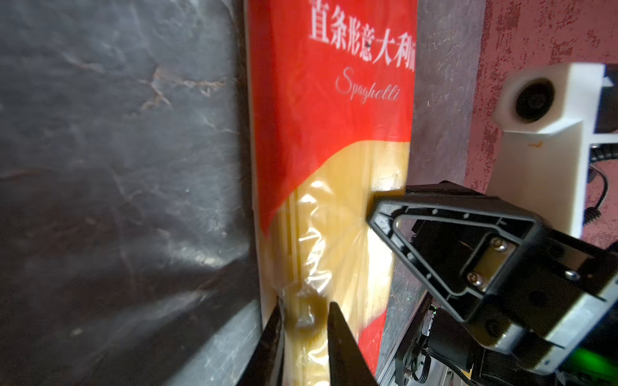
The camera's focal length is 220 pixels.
How far off is the spot at pixel <138, 290> from whoever took this picture? Tell me briefly. 0.071 m or so.
What's the distance between the spot at pixel <138, 290> and the spot at pixel <389, 263>? Tell me briefly. About 0.121 m, straight-line.
Please tell me the depth of the spot at pixel <327, 130> as seen from the camera. Tell me briefly. Roughly 0.080 m.
How far off is the spot at pixel <555, 334> from whoever took this picture? Tell me briefly. 0.099 m, roughly.
I'd like the distance from the camera to the spot at pixel <147, 230>. Tell me briefly. 0.070 m.
Distance of the spot at pixel <101, 299> from the lens? Tell me briefly. 0.065 m.
The spot at pixel <389, 263> — depth? Tell me briefly. 0.131 m, roughly.
What's the distance to the spot at pixel <267, 258> from the camera position? Tell me briefly. 0.087 m from the camera.
